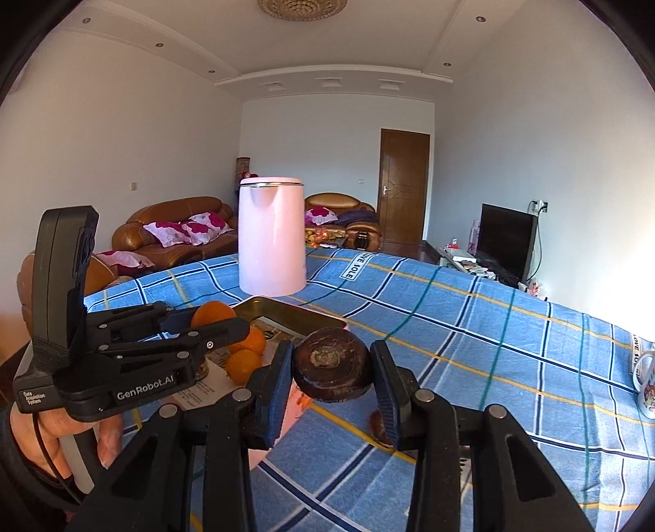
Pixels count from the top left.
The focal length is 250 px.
Query: distance point 404,179 and point 131,184
Report lengths in m.
Result: 4.13 meters.
Query: Depth-wise, how much farther is point 418,221 than point 131,184, in m?
Result: 2.27 meters.
Query: How far back from the lens is point 404,179, in m?
Result: 4.03 meters.
Query: what is distance of point 308,184 to the camera
Report lengths in m.
Result: 4.15 meters.
Query: Please tell me the depth of point 418,126 as seen from the camera. Report lengths in m.
Result: 3.62 meters.
Query: How far off is point 309,194 from whoever took this picture, in m?
Result: 4.20 meters.
